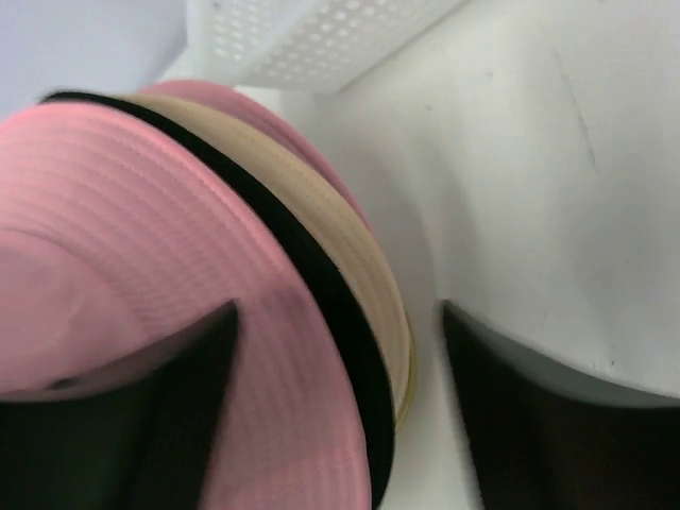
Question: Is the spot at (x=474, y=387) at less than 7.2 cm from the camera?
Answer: No

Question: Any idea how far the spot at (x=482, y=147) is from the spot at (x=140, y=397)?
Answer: That's roughly 23.0 cm.

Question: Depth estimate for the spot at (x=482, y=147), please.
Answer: The depth is 24.8 cm.

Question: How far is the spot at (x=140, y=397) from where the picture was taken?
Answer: Depth: 7.5 cm.

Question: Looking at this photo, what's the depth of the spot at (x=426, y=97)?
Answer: Somewhere near 28.3 cm.

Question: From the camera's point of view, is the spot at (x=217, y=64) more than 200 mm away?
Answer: Yes

